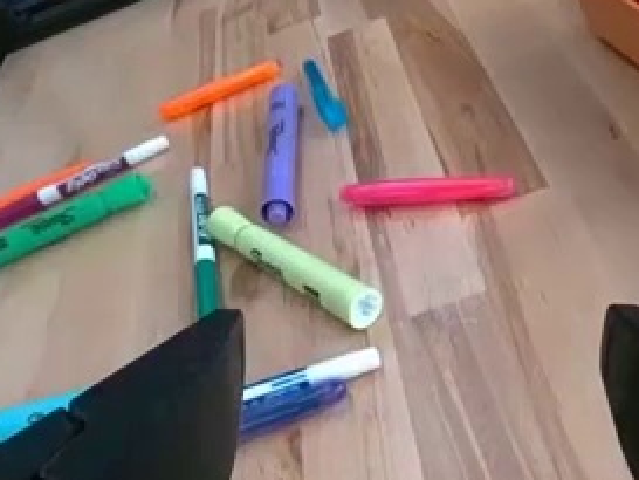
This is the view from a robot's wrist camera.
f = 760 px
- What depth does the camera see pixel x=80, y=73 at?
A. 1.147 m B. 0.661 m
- B
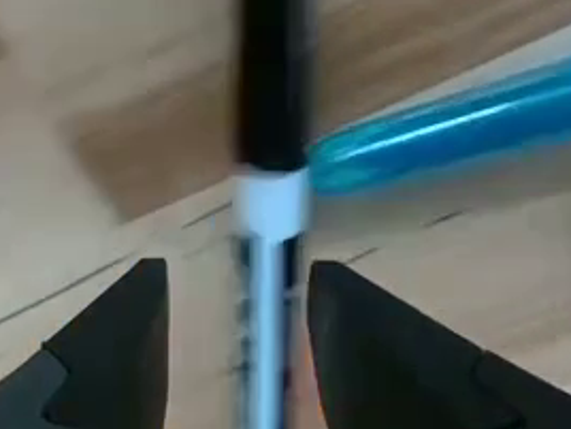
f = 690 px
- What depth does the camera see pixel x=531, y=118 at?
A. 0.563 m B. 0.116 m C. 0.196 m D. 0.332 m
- B
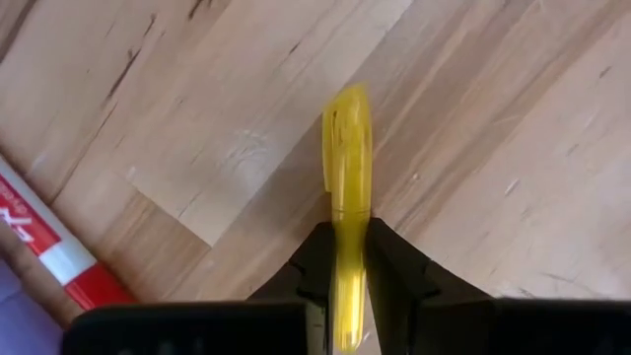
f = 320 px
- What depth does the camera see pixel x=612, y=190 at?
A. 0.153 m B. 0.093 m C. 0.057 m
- B
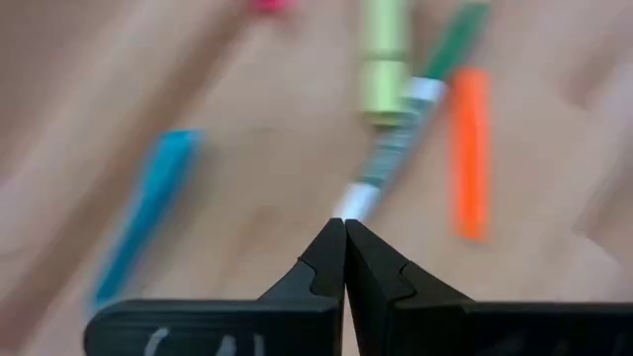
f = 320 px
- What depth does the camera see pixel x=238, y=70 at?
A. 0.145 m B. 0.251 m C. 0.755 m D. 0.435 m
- A
